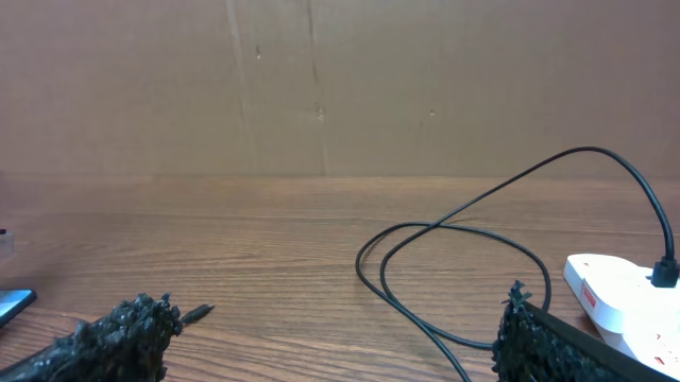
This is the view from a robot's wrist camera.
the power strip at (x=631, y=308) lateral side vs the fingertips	right
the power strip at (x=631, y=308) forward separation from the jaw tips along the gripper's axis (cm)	12.5
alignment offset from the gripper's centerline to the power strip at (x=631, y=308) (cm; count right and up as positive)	[21.9, -11.5]
